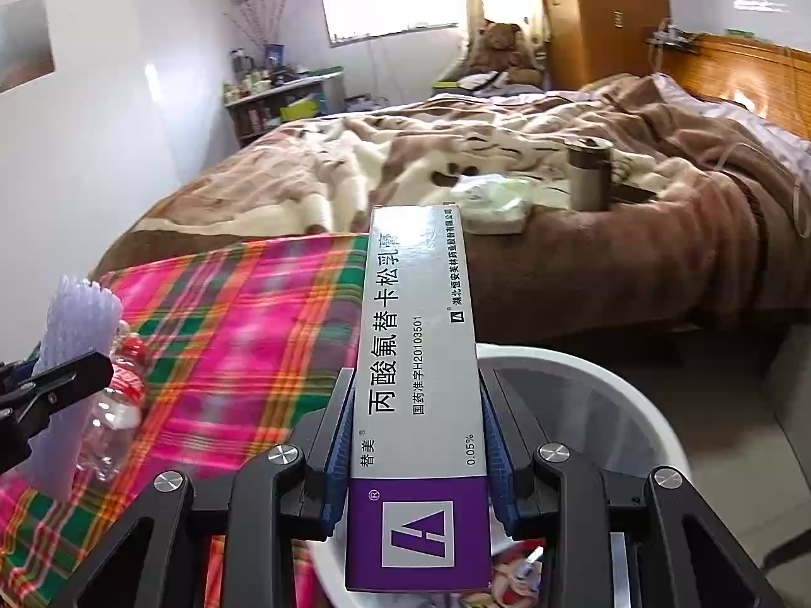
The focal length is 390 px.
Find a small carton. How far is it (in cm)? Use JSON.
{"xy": [419, 533], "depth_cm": 7.6}
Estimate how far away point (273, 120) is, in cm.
229.0
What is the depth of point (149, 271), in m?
0.53
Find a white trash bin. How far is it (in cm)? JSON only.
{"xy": [583, 406], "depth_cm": 27.1}
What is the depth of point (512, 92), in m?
1.97
